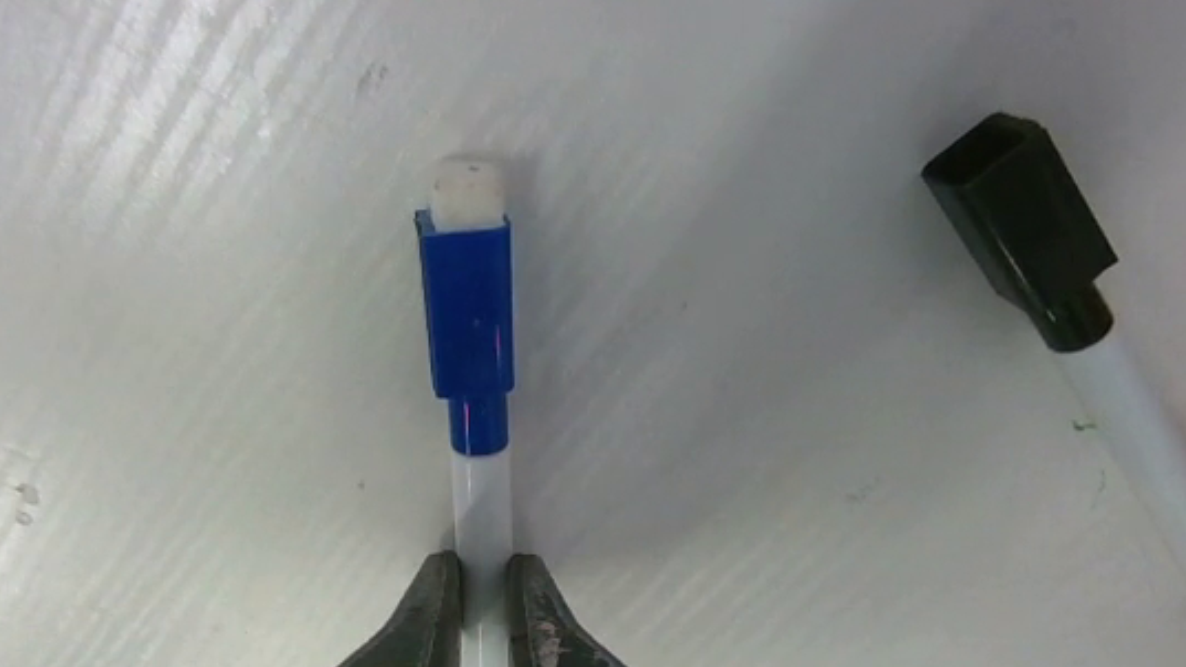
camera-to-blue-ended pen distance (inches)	4.4
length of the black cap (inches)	1.3
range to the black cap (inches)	4.3
